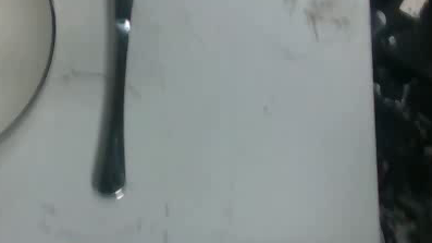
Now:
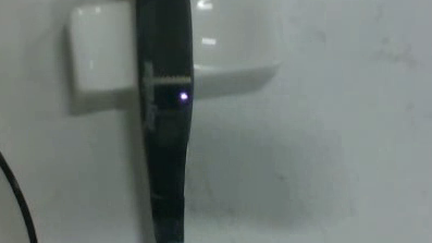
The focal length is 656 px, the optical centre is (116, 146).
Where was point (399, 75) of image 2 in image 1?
out of view
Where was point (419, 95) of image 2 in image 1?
out of view
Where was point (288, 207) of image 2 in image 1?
[187, 27]
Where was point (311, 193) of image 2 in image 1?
[200, 21]
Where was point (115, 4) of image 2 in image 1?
out of view
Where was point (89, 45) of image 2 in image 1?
out of view
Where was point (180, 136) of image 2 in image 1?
out of view
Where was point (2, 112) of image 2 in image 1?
out of view
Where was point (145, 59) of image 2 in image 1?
out of view
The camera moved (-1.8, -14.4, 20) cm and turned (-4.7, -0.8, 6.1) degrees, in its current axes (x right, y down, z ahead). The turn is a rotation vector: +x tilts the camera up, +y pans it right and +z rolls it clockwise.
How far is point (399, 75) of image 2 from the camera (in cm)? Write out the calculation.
In image 1: out of view, so can't triangulate
Estimated depth ≈ 23.8 cm
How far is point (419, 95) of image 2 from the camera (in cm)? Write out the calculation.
In image 1: out of view, so can't triangulate
Estimated depth ≈ 23.8 cm
